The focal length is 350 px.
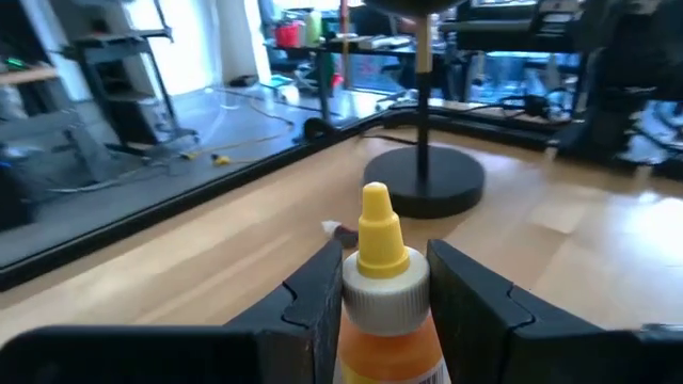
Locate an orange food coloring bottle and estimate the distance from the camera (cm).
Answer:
[381,319], 9.1 cm

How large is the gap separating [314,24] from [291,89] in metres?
2.407

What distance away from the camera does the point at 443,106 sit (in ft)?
2.417

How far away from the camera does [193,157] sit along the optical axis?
3171mm

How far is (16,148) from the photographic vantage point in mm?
2925

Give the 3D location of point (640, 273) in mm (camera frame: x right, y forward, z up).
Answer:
(265, 305, -70)

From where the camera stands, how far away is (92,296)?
0.333 m

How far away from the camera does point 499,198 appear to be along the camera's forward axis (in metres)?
0.430

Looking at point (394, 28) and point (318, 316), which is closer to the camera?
point (318, 316)

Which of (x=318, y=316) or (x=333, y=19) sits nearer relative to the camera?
(x=318, y=316)

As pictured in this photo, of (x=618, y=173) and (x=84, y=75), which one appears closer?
(x=618, y=173)

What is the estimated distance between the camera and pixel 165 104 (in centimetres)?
368.7

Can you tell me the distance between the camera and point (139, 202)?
8.200 ft

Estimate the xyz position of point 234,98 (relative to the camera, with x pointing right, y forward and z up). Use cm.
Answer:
(-158.1, 495.7, 139.4)

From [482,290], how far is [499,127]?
1.966 ft

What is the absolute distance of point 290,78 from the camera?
4882 mm

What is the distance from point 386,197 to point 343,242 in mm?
271

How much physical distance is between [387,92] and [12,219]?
3.514 meters
